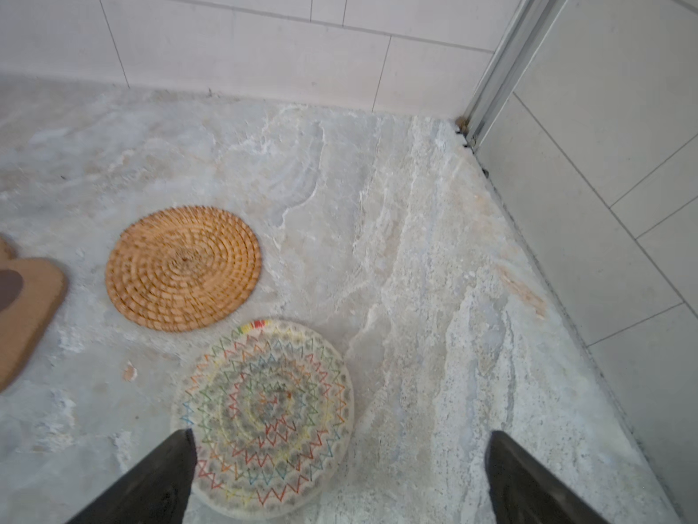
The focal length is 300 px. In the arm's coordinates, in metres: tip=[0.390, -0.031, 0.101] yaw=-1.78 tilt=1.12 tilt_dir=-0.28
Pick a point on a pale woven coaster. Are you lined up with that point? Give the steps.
Pale woven coaster: at (264, 420)
Where the gripper would land if it went straight down: (303, 481)
Gap right in the picture ≈ -0.026 m
Gap up in the picture ≈ 0.029 m
Picture right, in the arm's axes = (cos(yaw), sin(yaw)) = (cos(-1.78), sin(-1.78)) = (-0.208, -0.978)
Picture up, in the arm's axes = (-sin(yaw), cos(yaw)) = (0.978, -0.208)
Move = gap right × picture right + gap up × picture up = -0.026 × (-0.208, -0.978) + 0.029 × (0.978, -0.208) = (0.034, 0.019) m
Target = tip + move = (0.390, -0.031) + (0.034, 0.019) = (0.424, -0.012) m
Length of the move = √(0.034² + 0.019²) = 0.039 m
Lined up (within 0.02 m)? 0.039 ≥ 0.02, so no
